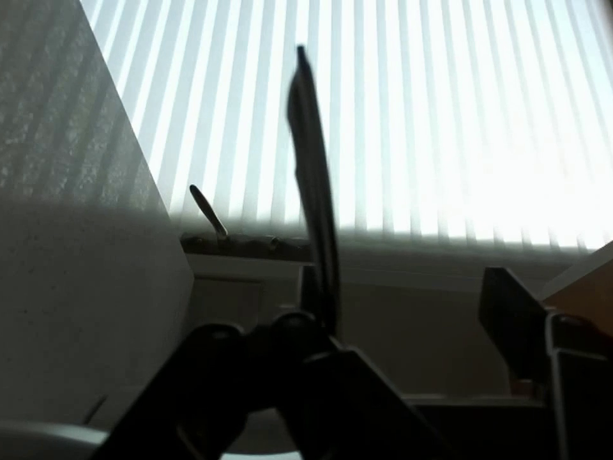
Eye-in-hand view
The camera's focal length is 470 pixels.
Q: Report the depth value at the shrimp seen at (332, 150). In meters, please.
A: Shrimp not visible
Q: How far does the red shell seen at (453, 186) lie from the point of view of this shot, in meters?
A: Red shell not visible
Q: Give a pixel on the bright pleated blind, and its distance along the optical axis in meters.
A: (399, 115), 0.960 meters
